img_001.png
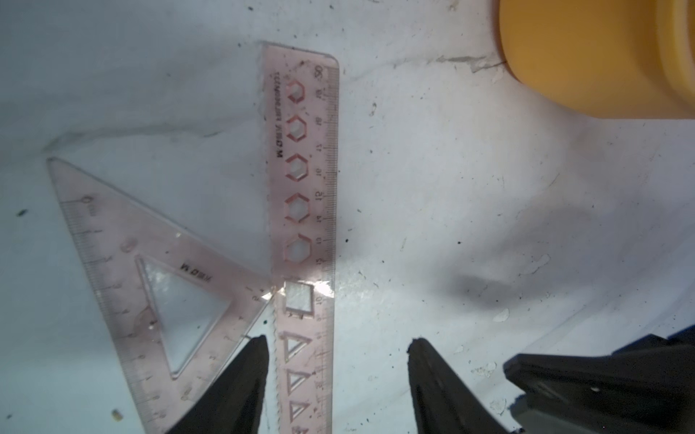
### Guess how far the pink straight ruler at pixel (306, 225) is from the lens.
11.4 cm

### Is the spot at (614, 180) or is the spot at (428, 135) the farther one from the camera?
The spot at (614, 180)

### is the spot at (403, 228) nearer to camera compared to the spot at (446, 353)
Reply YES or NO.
YES

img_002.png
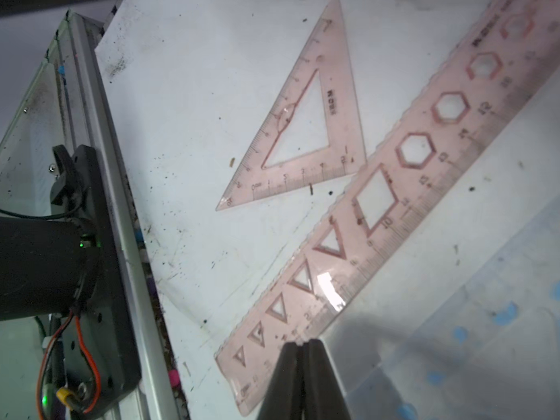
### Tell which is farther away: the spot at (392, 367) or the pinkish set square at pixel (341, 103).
The pinkish set square at pixel (341, 103)

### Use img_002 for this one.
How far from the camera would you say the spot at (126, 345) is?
18.4 cm

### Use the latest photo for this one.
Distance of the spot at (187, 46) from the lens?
20.1 cm

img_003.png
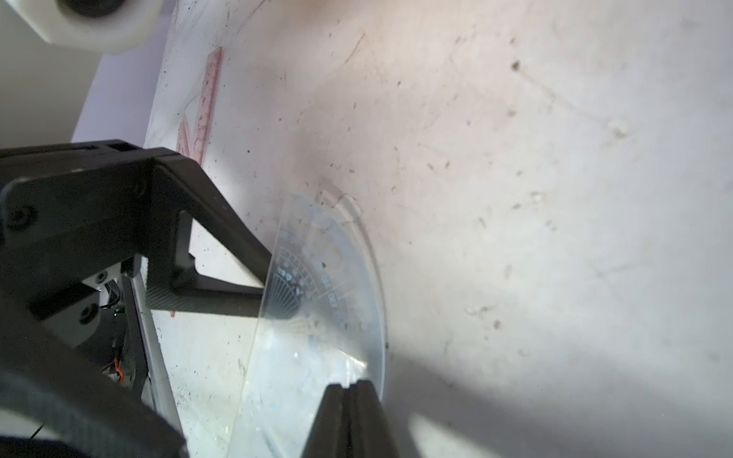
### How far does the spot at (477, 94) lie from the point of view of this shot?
8.5 cm

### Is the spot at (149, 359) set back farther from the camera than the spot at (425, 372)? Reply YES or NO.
YES

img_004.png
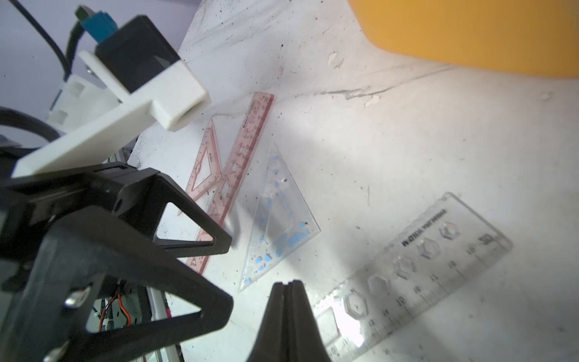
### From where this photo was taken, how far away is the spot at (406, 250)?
11.1 cm

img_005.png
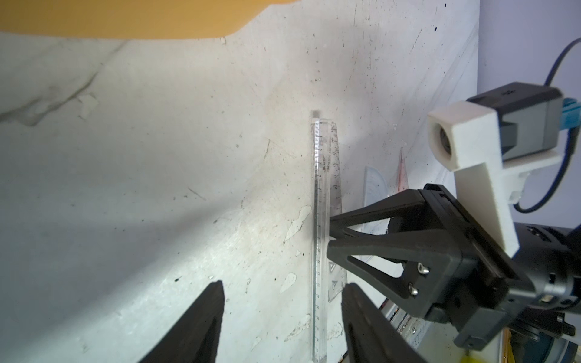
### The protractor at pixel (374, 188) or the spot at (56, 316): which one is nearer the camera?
The spot at (56, 316)

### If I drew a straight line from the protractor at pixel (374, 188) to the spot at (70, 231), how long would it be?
24.8 cm

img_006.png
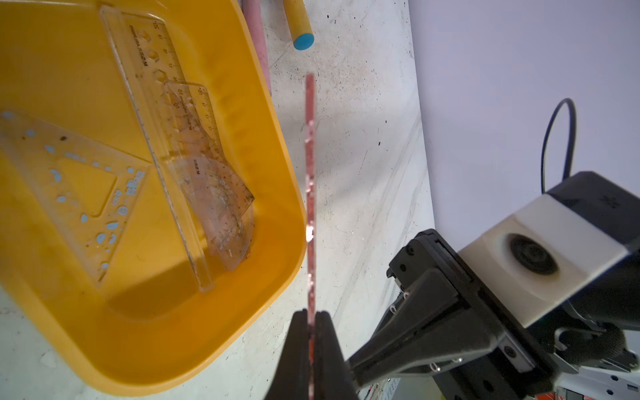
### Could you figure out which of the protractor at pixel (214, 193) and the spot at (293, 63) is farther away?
The spot at (293, 63)

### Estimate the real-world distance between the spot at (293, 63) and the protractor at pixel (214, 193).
18.7 cm

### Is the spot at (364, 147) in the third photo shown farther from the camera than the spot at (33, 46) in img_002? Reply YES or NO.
NO

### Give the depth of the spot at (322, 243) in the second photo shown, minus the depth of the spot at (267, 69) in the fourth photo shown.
-9.6 cm

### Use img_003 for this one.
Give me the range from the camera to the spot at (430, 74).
9.6 cm

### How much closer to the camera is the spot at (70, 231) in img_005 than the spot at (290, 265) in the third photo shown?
4.7 cm

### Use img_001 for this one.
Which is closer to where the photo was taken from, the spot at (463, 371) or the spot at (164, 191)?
The spot at (164, 191)

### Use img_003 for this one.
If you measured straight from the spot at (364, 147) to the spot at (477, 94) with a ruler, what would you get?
4.2 cm

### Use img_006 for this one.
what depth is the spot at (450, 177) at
65.1 cm

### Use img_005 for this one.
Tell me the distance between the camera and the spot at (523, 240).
14.4 cm

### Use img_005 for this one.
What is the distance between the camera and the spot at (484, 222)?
13.8 cm

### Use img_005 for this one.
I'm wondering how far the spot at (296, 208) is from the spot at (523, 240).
16.2 cm

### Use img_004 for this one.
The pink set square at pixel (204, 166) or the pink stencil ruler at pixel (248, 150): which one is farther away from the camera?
The pink set square

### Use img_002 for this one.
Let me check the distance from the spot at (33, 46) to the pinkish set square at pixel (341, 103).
45.5 cm

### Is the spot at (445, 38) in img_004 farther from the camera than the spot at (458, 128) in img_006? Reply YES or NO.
NO

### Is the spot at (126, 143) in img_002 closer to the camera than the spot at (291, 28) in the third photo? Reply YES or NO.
NO

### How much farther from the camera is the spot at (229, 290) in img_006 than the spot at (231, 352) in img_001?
9.0 cm

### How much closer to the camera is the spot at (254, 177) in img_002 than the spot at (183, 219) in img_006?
4.8 cm

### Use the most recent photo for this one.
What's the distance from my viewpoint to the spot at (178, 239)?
19.2 cm

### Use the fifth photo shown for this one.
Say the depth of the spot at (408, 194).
17.8 cm

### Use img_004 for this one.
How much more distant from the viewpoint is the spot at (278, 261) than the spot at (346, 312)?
3.5 cm

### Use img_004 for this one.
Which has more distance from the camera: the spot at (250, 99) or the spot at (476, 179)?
The spot at (250, 99)

